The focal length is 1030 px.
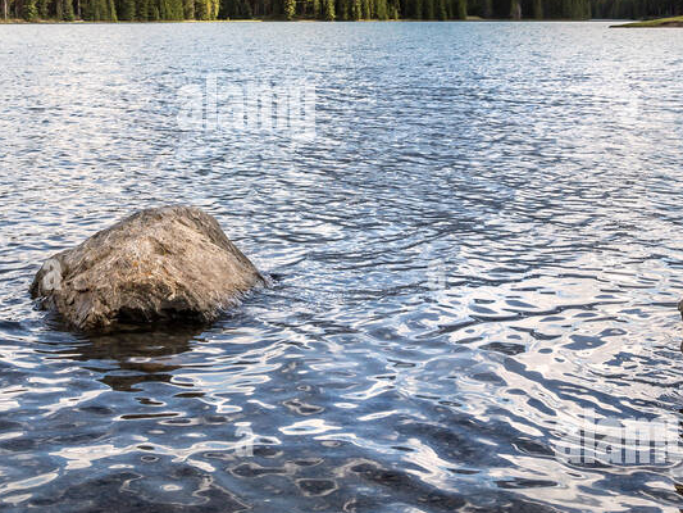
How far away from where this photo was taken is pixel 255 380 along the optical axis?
12.0 meters

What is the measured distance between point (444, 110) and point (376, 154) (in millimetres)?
15387

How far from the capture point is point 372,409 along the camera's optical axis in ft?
36.6

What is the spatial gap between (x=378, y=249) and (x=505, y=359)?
6268 mm

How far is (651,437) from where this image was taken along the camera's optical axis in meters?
10.7

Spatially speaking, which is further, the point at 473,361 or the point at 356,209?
the point at 356,209

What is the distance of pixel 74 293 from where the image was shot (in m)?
14.0

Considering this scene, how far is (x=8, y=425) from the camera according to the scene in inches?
406

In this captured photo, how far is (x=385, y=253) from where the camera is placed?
18.6 m

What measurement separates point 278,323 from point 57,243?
6.38 m

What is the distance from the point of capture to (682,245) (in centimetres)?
1929

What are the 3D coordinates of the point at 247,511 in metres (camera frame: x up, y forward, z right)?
(-2.08, 8.65, -0.78)

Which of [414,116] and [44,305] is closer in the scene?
[44,305]

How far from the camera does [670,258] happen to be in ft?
60.0

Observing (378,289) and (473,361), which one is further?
(378,289)

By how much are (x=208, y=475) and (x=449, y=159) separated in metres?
22.4

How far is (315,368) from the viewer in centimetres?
1243

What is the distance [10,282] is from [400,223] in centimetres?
838

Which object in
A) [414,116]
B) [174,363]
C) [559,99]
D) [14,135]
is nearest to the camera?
[174,363]

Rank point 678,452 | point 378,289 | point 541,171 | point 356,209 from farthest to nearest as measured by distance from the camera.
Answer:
1. point 541,171
2. point 356,209
3. point 378,289
4. point 678,452

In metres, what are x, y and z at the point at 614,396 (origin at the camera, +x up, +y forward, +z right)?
(-1.52, 11.83, 2.97)

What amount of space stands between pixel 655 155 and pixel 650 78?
36.2 m

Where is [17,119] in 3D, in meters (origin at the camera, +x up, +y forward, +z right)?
(5.47, 40.27, -13.07)
